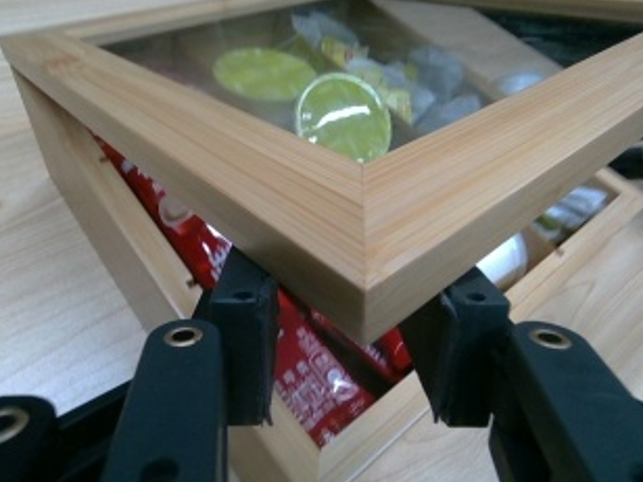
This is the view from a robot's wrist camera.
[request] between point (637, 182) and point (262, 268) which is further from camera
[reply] Point (637, 182) is farther.
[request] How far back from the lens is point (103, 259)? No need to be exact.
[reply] The camera is 0.23 m from point (103, 259).
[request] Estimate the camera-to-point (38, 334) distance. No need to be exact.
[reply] Roughly 0.20 m.
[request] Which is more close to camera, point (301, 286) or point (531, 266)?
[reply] Point (301, 286).
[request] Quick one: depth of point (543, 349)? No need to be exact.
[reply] Roughly 0.07 m from the viewpoint.
